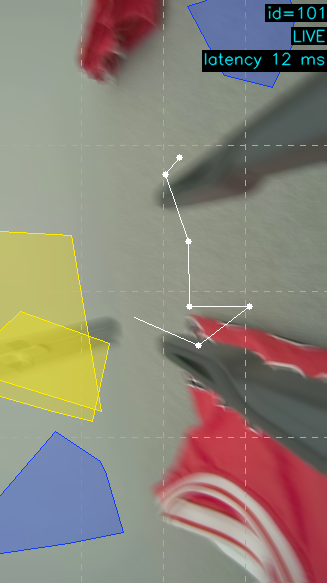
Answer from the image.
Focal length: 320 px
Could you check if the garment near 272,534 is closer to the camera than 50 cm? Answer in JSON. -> {"estimate": true}
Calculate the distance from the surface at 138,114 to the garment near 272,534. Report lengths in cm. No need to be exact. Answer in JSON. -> {"estimate_cm": 40}
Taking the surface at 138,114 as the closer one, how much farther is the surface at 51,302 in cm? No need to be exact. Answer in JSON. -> {"estimate_cm": 41}
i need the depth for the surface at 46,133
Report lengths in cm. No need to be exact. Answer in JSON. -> {"estimate_cm": 72}
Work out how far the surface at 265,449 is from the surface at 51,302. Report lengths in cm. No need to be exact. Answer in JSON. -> {"estimate_cm": 63}
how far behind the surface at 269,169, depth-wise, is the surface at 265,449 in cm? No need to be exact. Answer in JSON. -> {"estimate_cm": 16}
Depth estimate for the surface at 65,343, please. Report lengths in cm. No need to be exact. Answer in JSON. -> {"estimate_cm": 79}
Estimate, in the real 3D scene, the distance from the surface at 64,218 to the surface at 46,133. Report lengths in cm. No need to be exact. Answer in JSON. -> {"estimate_cm": 20}
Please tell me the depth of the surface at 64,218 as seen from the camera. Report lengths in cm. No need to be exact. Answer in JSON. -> {"estimate_cm": 76}
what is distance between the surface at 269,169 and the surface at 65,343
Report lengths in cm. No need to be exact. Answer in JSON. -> {"estimate_cm": 78}
